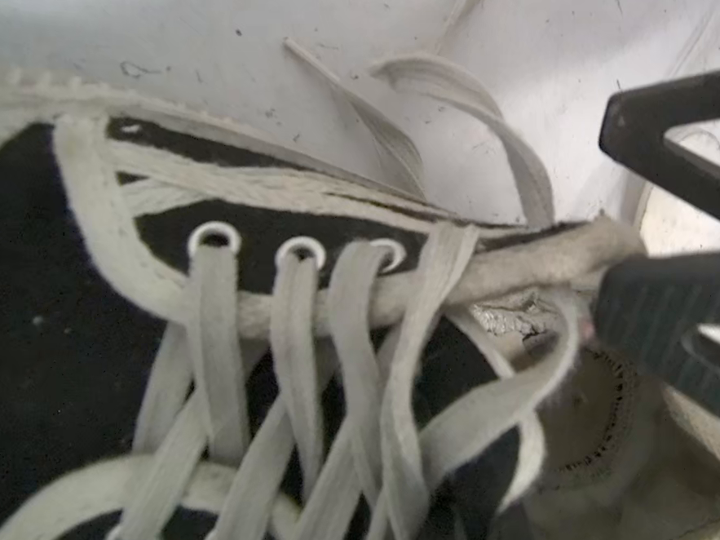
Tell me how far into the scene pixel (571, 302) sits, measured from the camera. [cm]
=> approximately 9.2cm
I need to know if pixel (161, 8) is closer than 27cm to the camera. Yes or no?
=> yes
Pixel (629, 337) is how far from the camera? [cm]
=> approximately 8.9cm
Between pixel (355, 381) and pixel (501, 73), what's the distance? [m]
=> approximately 0.133m
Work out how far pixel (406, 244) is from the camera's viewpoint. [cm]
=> approximately 9.8cm
